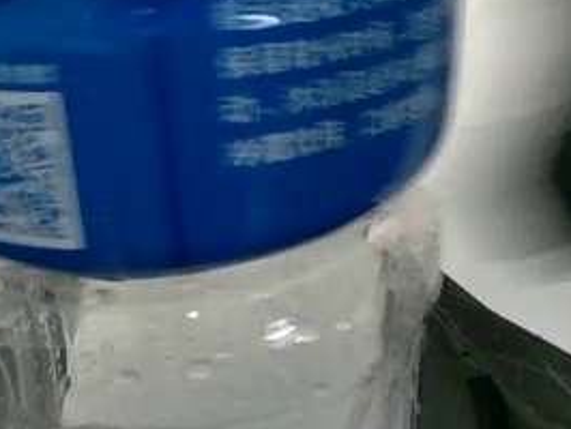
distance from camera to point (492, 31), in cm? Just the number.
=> 51.1
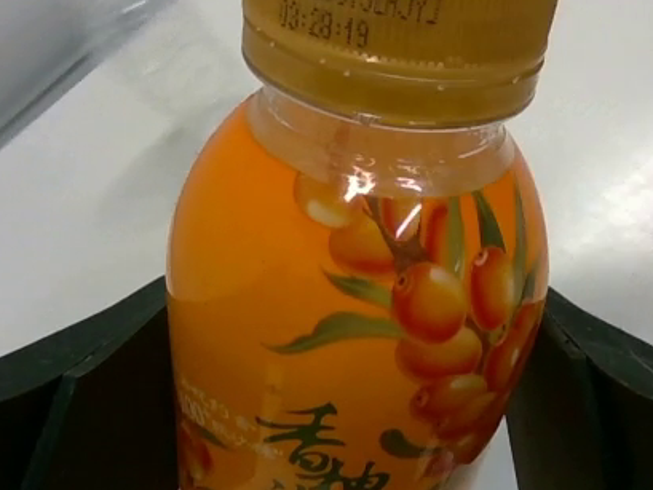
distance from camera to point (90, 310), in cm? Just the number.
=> 50.4
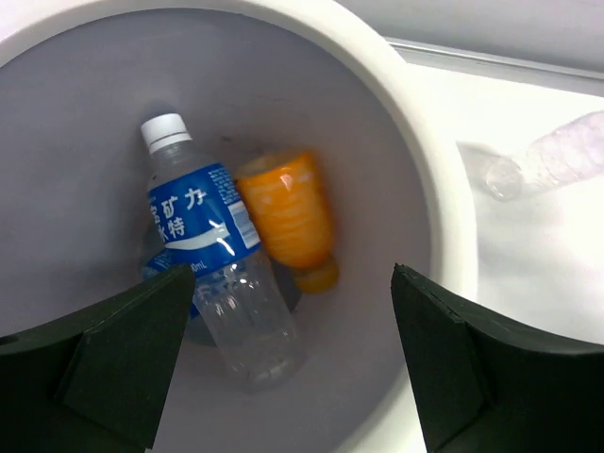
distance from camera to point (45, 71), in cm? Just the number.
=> 17.0
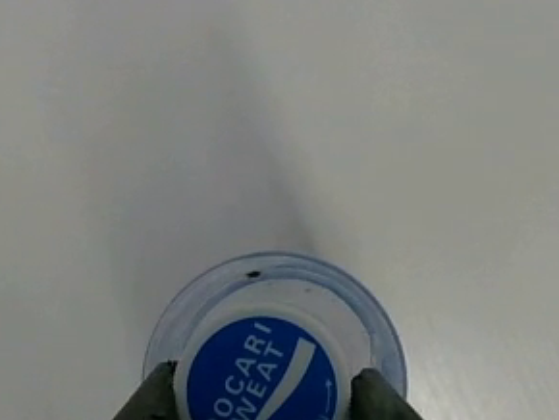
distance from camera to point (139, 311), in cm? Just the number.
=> 33.6
